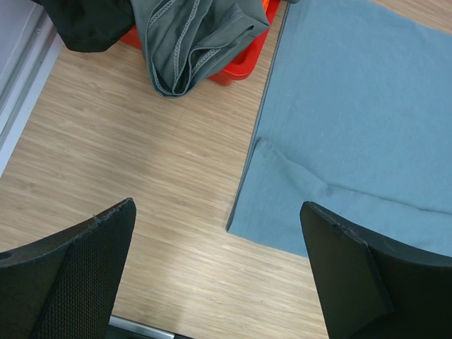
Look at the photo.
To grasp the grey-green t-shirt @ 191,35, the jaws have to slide left.
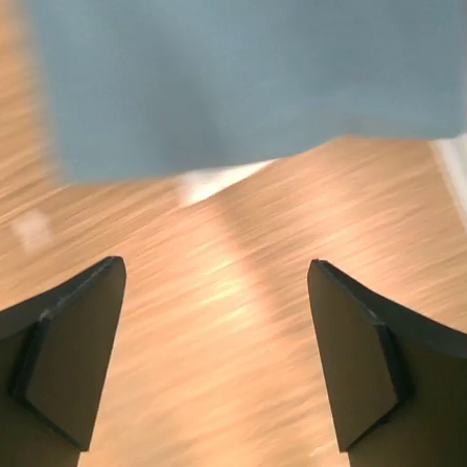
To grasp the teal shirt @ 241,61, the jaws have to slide right.
